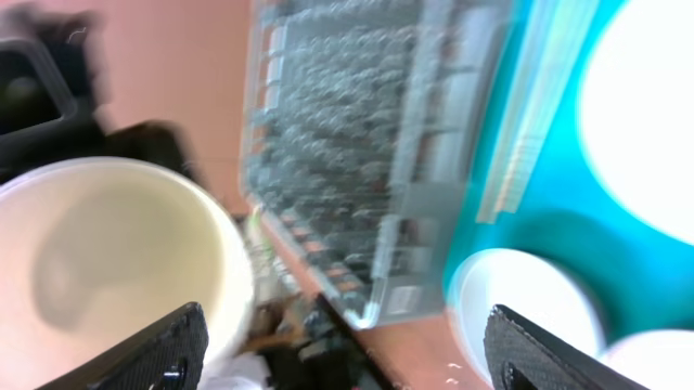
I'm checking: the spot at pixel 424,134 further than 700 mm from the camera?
no
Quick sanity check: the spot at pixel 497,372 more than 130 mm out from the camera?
no
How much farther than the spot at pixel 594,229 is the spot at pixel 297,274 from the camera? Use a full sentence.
Along the optical axis, the spot at pixel 297,274 lies beyond the spot at pixel 594,229 by 471 mm.
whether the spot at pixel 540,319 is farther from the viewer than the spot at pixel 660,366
yes
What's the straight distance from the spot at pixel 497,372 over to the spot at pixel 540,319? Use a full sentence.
As the crow flies, the spot at pixel 497,372 to the spot at pixel 540,319 is 259 mm.
